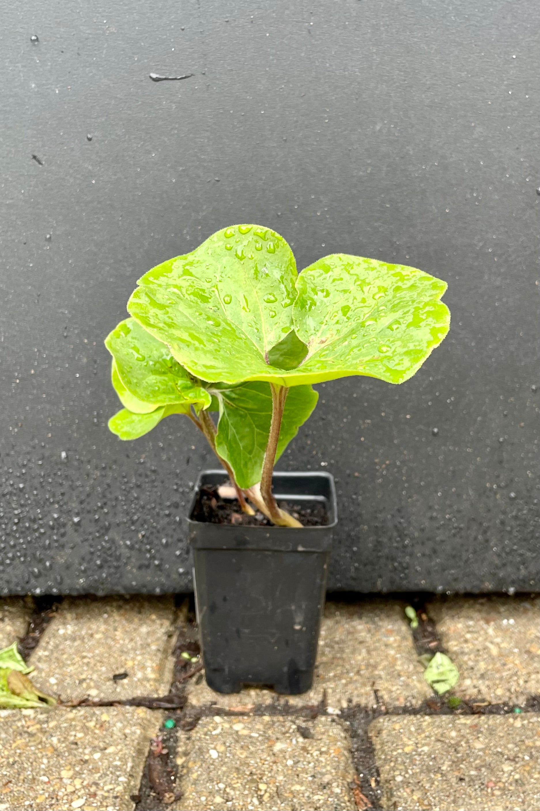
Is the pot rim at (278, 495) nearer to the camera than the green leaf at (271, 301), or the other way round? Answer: the green leaf
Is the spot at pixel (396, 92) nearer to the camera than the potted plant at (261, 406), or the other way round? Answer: the potted plant at (261, 406)
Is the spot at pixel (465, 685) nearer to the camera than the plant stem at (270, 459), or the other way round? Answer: the plant stem at (270, 459)
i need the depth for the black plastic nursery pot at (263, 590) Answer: 525 mm
